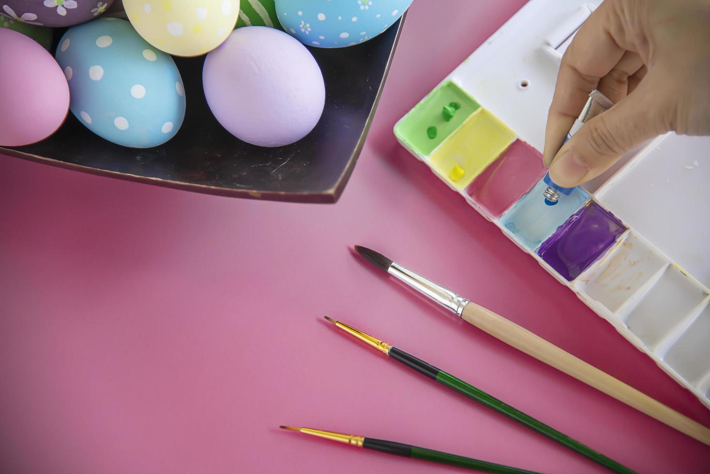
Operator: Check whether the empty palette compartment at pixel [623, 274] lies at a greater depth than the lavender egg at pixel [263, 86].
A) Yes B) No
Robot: A)
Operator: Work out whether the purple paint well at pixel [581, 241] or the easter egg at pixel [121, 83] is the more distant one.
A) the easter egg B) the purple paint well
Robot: B)
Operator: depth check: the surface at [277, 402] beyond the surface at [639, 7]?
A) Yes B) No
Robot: A)
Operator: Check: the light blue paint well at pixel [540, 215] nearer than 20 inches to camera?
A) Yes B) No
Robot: A)
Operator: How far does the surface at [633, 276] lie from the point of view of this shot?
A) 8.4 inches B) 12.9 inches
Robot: B)
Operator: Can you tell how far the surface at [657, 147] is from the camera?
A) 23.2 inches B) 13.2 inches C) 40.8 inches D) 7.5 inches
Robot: B)
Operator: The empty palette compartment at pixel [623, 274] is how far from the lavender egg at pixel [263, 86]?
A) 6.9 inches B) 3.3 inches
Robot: A)
